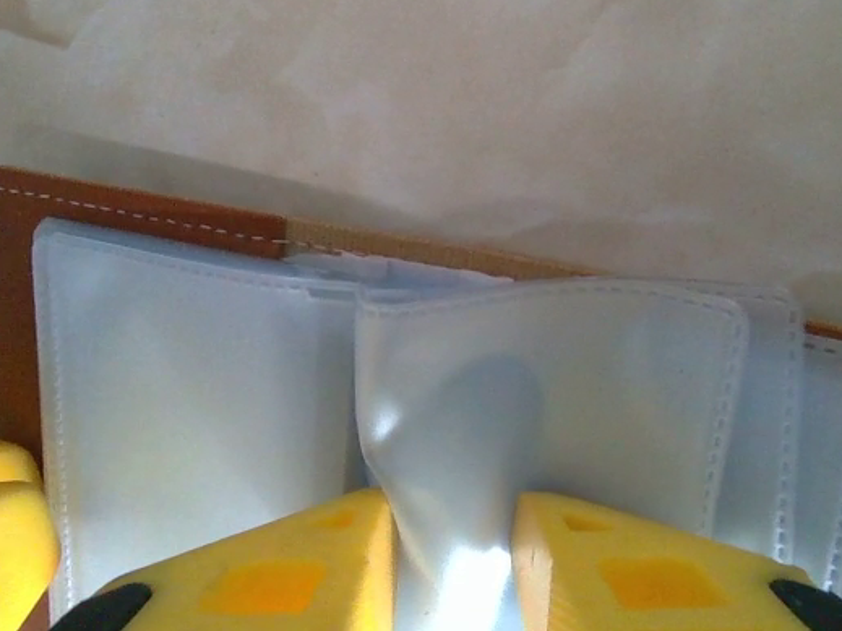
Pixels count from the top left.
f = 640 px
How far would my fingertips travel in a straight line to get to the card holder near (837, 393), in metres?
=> 0.052 meters
